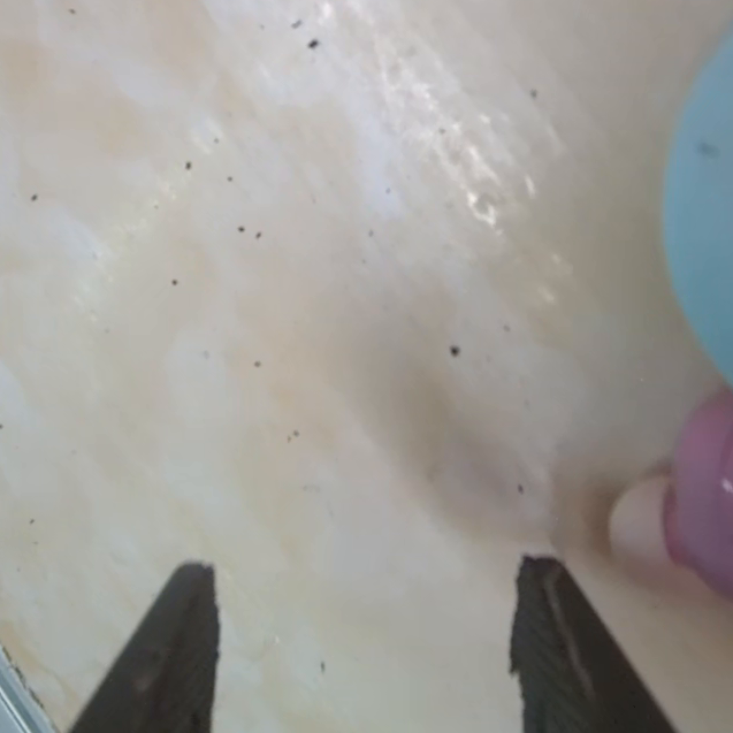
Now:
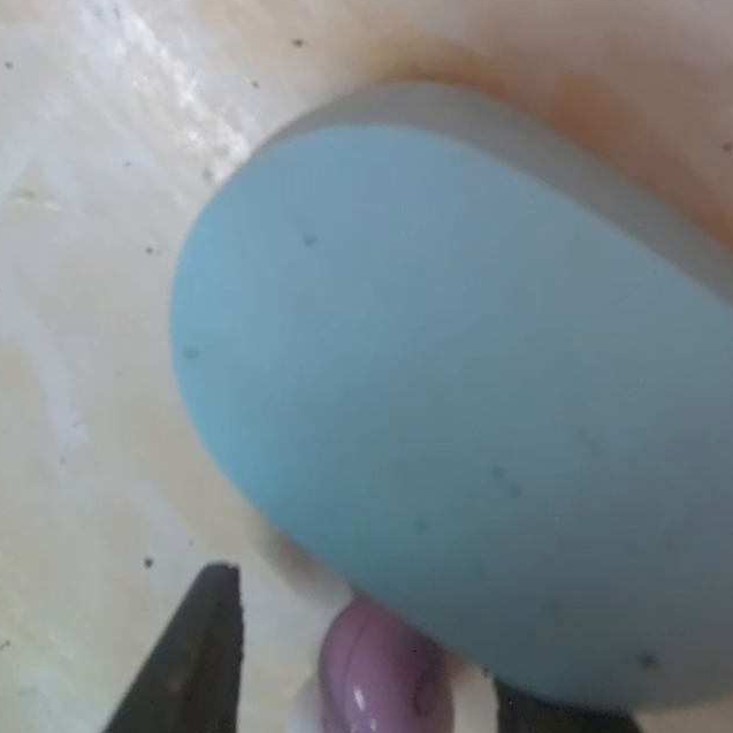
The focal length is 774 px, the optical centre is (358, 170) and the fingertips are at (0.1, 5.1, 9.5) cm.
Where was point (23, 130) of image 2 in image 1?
out of view
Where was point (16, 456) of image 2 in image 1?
[321, 228]
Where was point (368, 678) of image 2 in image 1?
out of view
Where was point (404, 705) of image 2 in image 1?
out of view
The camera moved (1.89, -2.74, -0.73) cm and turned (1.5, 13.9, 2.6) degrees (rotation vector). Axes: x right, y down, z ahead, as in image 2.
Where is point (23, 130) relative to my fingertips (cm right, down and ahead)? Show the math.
Match in image 1: out of view, so can't triangulate
Depth: about 9.6 cm
Right of the camera = (x - centre x) * depth / focal length = (23 - 358) * 9.6 / 774 = -4.2 cm
Down from the camera = (y - centre y) * depth / focal length = (130 - 170) * 9.6 / 774 = -0.5 cm
From the fingertips = (right, down, depth) - fingertips = (-4.2, -0.5, 9.6) - (0.1, 5.1, 9.5) = (-4.3, -5.6, 0.1) cm
Would the fingertips close on that exact spot? no
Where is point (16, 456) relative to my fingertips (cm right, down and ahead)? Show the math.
Match in image 1: (321, 228)
Lens distortion: small
Corrected for the turn = (321, 228) rotated by (-1.5, -13.9, -2.6) degrees = (130, 257)
Parallax in y = 257 - 456 = -199 px
Pixels from centre = 257 - 170 = 87 px
Depth = (focal length * move down - pixels from centre * move ahead) / parallax = (774 * (-2.74) - 87 * (-0.73)) / (-199) = (-2120.76 - (-63.51)) / (-199) = -2057.25 / (-199) = 10.3 cm
Right of the camera: about -4.6 cm
Down from the camera: about 3.6 cm
From the fingertips = (right, down, depth) - fingertips = (-4.6, 3.6, 10.3) - (0.1, 5.1, 9.5) = (-4.7, -1.5, 0.8) cm
Would the fingertips close on that exact spot? maybe
